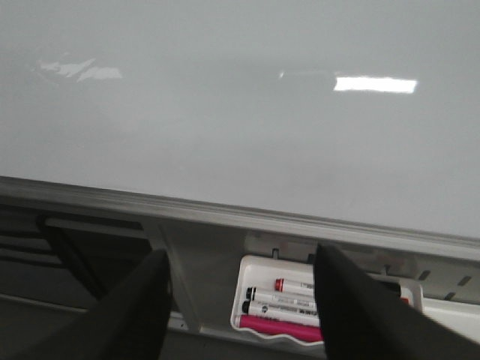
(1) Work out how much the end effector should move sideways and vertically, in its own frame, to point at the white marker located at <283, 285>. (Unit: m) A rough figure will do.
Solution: Go 0.05 metres right and 0.19 metres down.
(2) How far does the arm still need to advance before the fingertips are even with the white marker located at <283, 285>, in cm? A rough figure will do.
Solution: 24 centimetres in the pointing direction.
